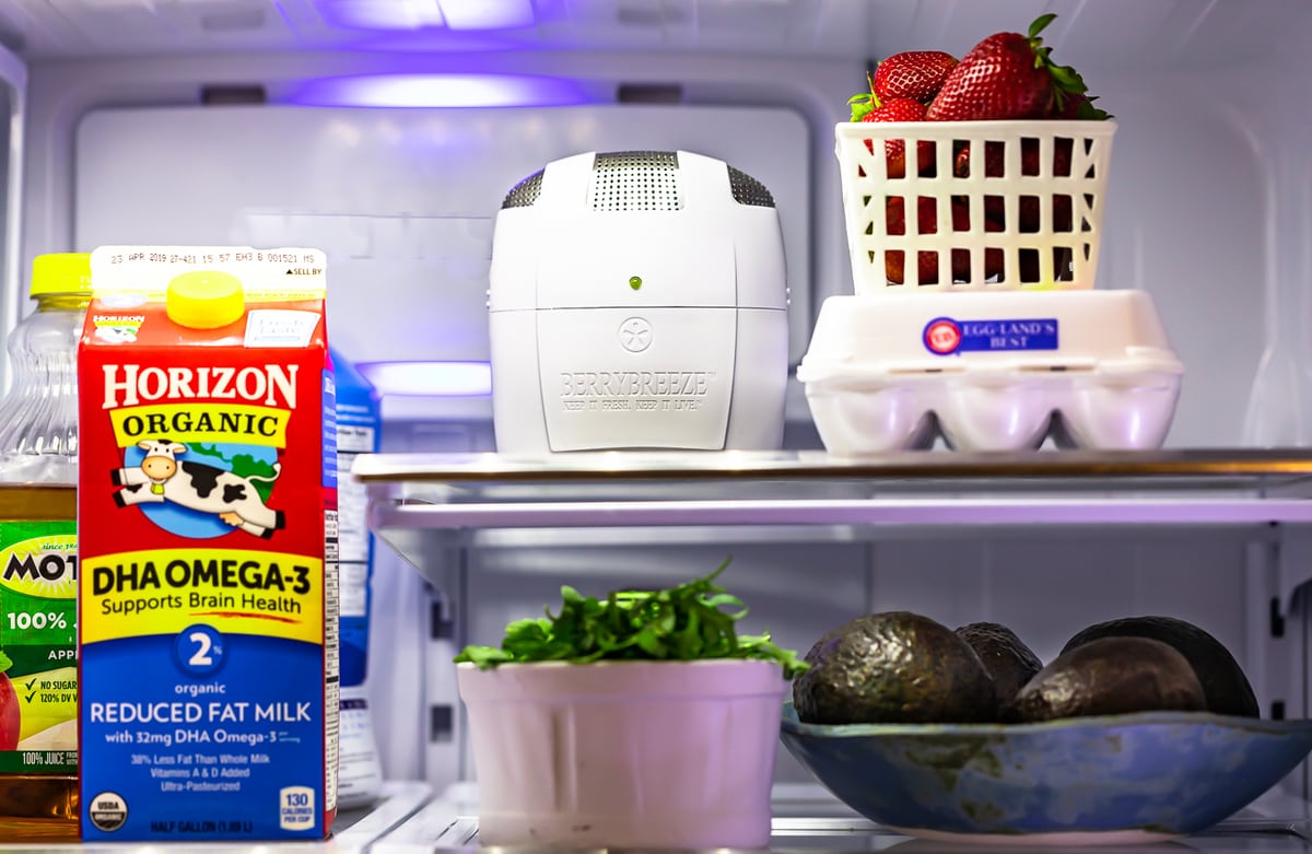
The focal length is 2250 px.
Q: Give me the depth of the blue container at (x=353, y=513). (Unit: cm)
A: 102.7 cm
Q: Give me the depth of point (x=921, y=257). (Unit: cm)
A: 90.1 cm
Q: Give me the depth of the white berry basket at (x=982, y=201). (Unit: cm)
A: 88.8 cm
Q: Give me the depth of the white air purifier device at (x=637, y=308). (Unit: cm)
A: 95.4 cm
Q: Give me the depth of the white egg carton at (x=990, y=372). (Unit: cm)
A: 85.1 cm
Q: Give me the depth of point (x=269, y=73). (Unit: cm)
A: 108.7 cm
